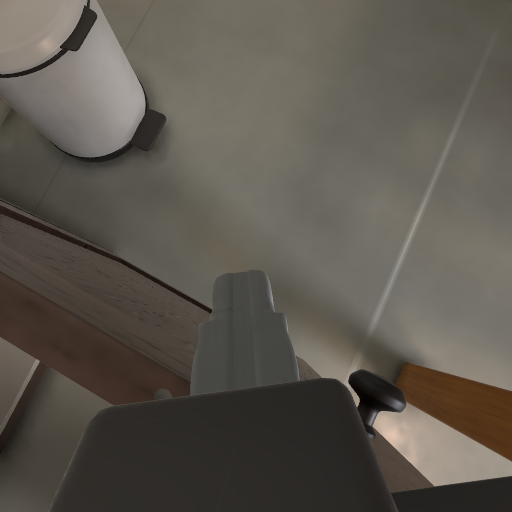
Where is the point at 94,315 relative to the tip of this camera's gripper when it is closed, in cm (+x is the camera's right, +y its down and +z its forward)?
(-5.2, 0.7, -2.1)

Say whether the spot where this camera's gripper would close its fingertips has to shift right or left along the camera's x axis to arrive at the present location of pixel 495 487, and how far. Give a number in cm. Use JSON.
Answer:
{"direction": "right", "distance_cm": 3.8}

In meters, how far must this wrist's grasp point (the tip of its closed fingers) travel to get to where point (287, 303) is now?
0.74

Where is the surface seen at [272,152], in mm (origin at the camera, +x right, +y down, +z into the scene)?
(38, -241, 958)

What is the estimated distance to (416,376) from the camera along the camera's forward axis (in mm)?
781

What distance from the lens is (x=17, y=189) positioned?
0.96 metres

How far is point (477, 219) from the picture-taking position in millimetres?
922

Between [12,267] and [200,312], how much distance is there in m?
0.50

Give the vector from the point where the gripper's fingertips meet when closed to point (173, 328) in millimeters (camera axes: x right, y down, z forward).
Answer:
(-53, 37, 124)

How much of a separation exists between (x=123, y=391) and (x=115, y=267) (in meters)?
0.49

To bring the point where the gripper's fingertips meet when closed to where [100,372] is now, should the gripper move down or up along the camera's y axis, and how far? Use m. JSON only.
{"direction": "down", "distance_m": 0.022}

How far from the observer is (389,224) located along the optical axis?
3.034 ft

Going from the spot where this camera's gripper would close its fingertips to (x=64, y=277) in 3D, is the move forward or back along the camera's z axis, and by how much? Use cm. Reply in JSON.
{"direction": "forward", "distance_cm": 8.2}

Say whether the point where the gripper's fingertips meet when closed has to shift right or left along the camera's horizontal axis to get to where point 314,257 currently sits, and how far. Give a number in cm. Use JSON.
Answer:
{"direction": "right", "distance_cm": 13.5}

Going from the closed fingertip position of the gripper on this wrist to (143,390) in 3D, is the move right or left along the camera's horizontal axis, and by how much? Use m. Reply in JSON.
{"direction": "left", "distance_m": 0.029}

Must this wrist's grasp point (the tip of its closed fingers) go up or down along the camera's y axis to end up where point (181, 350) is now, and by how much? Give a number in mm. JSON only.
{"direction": "down", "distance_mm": 26}

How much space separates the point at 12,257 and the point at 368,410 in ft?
0.64

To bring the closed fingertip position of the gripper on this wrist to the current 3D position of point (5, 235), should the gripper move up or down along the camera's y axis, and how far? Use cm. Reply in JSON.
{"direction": "up", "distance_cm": 2.8}

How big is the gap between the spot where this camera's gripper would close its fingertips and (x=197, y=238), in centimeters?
77.3

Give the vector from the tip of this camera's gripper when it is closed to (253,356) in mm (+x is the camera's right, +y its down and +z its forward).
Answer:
(5, 13, -58)
